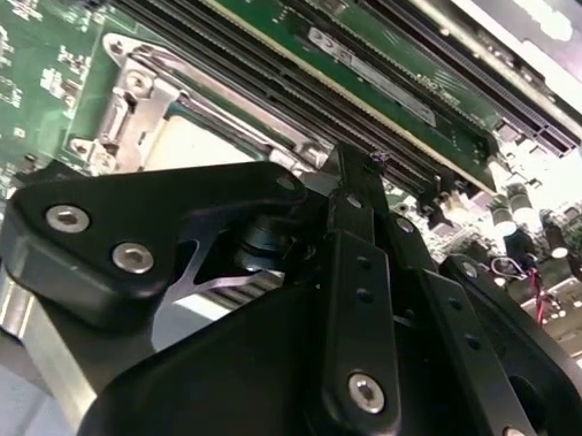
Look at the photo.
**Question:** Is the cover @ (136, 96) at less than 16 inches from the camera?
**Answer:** Yes.

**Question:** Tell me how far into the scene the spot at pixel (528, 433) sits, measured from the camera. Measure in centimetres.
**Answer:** 6.7 centimetres.

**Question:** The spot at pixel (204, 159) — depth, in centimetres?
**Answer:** 18.1 centimetres.

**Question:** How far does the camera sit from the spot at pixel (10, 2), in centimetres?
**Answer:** 15.9 centimetres.

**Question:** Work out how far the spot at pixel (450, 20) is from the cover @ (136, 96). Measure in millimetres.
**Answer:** 129 millimetres.

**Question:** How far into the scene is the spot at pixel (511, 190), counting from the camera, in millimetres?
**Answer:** 173 millimetres.

